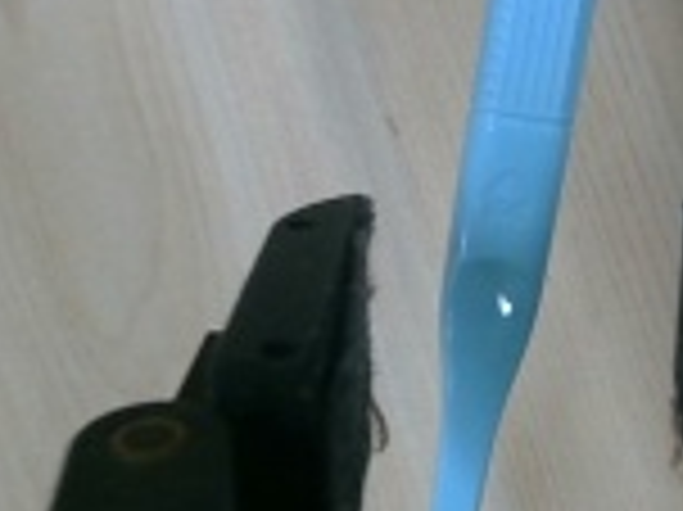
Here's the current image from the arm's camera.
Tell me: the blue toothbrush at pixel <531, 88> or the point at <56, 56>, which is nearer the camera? the blue toothbrush at pixel <531, 88>
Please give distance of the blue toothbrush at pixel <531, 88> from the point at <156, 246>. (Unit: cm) around 13.1 centimeters
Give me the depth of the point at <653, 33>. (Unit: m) around 0.179 meters
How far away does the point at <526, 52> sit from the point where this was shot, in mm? around 92 millimeters
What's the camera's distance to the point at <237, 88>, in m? around 0.203 meters
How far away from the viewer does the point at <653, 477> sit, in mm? around 188 millimeters
